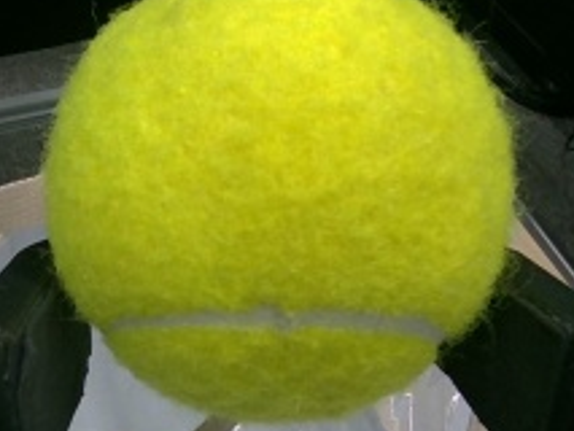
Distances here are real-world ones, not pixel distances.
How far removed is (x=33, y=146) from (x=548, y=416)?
47.91 inches

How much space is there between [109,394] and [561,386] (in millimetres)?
288

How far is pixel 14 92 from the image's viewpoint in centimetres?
117.2

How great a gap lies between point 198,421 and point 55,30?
3.445ft

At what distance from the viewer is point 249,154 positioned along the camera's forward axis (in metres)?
0.06

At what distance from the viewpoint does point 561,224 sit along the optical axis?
135.5 centimetres

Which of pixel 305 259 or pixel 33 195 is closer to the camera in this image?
pixel 305 259

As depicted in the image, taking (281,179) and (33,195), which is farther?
(33,195)

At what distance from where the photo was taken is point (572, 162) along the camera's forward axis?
147.5cm

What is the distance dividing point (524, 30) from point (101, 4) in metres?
1.04

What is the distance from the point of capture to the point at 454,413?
0.35 m

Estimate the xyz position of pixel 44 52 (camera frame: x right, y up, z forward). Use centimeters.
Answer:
(-53.2, 35.9, 124.1)

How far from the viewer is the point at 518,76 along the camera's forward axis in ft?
5.21

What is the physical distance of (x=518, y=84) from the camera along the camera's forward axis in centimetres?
157.0

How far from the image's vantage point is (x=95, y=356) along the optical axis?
0.33 metres

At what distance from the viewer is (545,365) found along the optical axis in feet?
0.25

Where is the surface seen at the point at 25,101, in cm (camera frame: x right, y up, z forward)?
(-54.3, 23.9, 116.8)

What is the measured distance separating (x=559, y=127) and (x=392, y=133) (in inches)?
64.04

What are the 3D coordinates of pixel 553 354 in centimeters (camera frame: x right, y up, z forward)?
(3.2, -1.7, 7.4)

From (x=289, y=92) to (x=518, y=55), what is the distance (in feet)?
5.51
